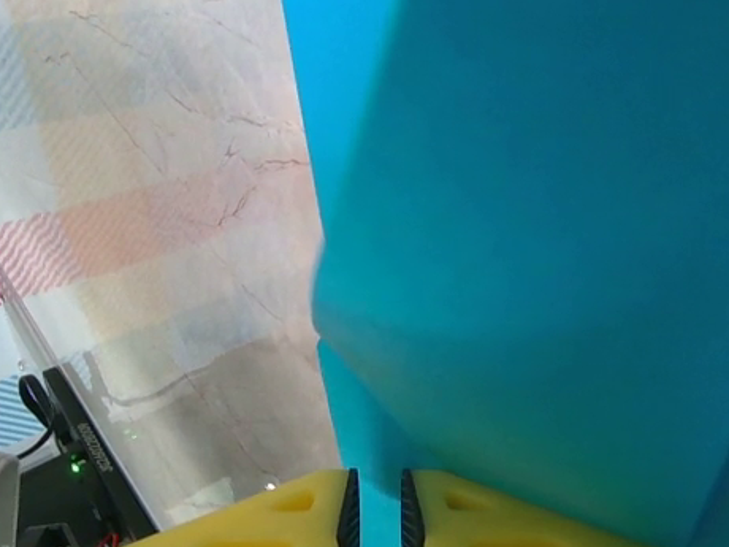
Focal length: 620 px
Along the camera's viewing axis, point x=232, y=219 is 4.8 in out.
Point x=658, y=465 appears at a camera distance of 2.4 in.
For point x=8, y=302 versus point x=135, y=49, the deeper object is point x=8, y=302.
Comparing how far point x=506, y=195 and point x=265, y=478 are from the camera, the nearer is point x=506, y=195.
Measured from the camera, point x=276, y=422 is 5.5 in away.
